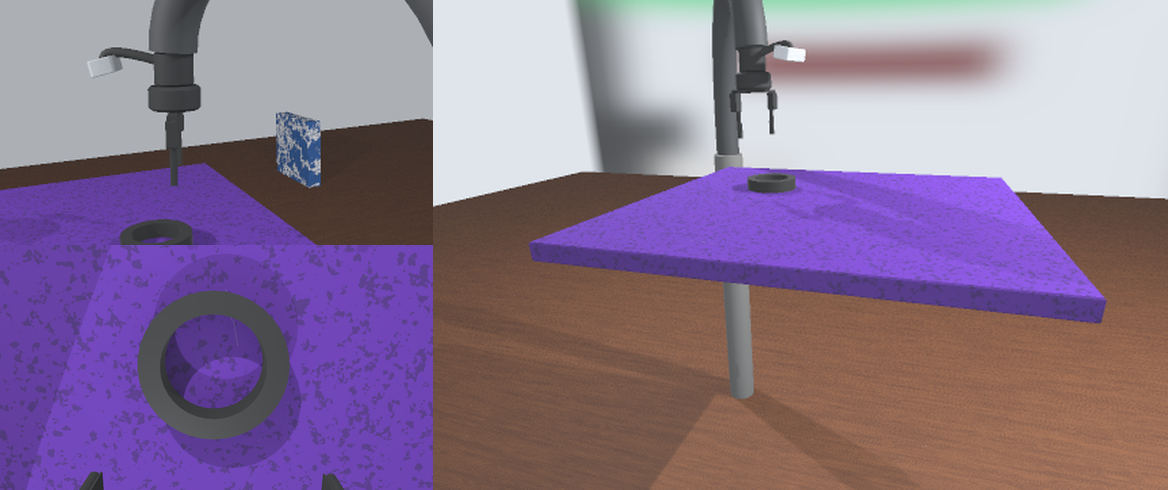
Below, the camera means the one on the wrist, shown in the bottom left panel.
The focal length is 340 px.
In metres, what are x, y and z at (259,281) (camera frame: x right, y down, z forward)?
(0.032, -0.064, 0.254)

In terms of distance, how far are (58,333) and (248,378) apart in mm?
150

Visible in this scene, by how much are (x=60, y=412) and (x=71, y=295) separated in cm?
9.4

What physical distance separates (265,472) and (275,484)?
0.014m

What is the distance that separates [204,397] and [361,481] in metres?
0.151

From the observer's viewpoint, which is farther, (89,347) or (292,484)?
(292,484)

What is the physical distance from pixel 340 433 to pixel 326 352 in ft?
0.225

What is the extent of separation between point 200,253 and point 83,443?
6.99 inches

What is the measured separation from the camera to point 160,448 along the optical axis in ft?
0.924

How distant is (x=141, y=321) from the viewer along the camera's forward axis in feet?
0.853

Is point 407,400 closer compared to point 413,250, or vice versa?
point 413,250

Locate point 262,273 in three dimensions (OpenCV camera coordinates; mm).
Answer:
(34, -69, 253)

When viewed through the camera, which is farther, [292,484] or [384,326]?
[292,484]

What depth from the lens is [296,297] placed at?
0.840 ft

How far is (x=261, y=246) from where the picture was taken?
249 millimetres

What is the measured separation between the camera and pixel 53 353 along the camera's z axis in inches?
10.44

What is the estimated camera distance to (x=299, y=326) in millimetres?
261

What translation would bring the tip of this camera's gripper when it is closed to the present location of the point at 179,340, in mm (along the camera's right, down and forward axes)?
(-26, -75, 98)

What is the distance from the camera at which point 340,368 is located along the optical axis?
268 mm

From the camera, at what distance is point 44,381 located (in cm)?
27.0

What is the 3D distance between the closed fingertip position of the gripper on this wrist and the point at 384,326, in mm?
183

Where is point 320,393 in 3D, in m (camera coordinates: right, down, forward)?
(0.082, 0.021, 0.272)

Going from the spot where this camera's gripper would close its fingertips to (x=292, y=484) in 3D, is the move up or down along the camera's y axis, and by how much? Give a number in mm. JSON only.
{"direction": "down", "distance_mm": 44}

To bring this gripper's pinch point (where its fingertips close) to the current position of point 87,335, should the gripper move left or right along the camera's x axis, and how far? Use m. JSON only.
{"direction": "left", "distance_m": 0.097}

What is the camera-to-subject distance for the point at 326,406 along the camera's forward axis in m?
0.274
